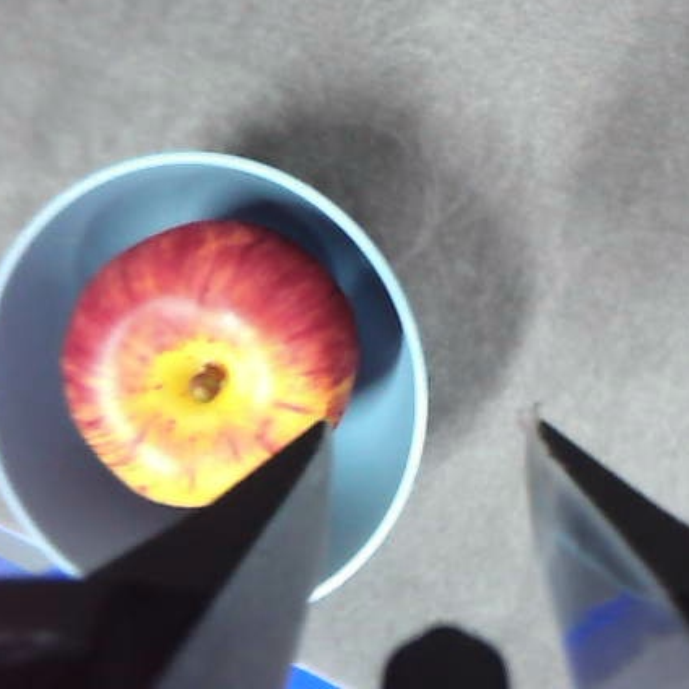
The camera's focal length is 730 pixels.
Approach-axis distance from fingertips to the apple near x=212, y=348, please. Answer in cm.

5.8 centimeters

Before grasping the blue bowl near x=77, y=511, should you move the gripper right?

No

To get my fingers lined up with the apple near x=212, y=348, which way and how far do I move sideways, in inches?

2.2 inches to the left

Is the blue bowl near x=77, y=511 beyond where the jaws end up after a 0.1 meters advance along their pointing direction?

No

